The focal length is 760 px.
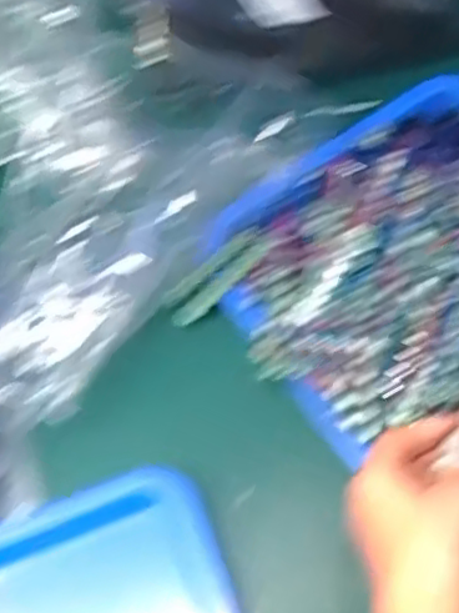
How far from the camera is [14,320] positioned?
0.580 metres

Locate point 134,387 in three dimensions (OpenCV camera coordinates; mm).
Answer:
(-73, 65, 621)

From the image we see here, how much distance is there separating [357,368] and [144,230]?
199 mm

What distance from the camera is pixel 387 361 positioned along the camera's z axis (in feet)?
1.729

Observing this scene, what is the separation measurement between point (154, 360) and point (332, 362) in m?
0.158

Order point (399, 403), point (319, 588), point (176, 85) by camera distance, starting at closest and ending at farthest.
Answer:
point (399, 403), point (319, 588), point (176, 85)

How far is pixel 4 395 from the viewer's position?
0.559 metres

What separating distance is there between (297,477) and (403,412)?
0.130m

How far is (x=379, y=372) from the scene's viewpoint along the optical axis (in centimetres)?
52.6

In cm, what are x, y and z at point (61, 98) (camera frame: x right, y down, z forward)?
(-12.9, -16.4, 63.9)

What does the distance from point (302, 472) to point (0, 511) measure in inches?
9.02

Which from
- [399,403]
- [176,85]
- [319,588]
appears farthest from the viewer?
[176,85]

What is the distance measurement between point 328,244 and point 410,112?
0.180 metres

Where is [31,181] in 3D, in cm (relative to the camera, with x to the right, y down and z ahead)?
(-14.9, -9.5, 62.6)

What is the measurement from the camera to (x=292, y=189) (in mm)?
632

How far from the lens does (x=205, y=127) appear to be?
656 mm

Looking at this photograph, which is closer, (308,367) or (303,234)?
(308,367)

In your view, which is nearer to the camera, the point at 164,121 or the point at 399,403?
the point at 399,403

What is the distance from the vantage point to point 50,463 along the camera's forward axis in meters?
0.611

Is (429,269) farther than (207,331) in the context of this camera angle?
No

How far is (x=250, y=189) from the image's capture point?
2.095ft

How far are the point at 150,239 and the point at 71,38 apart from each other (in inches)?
10.59

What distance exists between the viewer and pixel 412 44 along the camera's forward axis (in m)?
0.731
